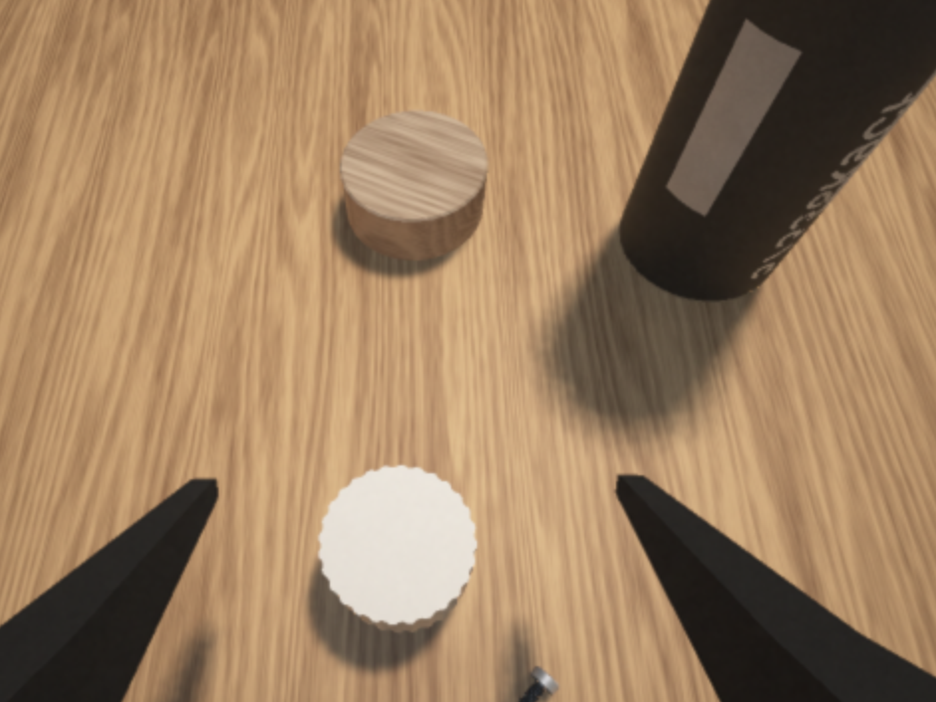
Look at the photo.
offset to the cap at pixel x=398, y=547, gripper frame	0.004 m to the left, 0.028 m down, 0.020 m forward
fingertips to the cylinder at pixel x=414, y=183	0.123 m
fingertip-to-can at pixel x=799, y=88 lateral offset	0.083 m to the right
